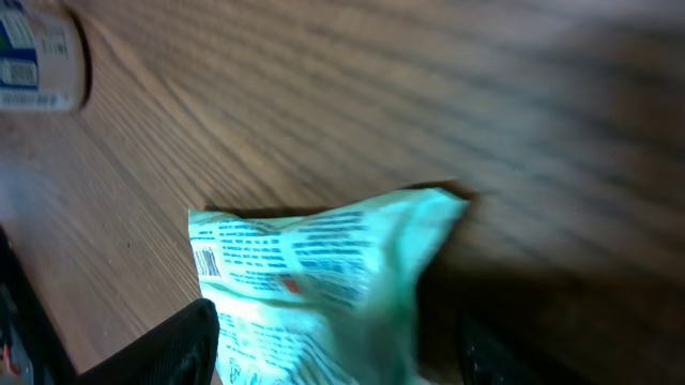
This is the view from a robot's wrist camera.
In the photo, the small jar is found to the left of the gripper.
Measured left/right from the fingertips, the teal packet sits 0.9 cm left.
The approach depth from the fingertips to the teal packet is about 1.9 cm.
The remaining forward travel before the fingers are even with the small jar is 14.4 cm.
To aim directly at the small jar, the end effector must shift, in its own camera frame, up.
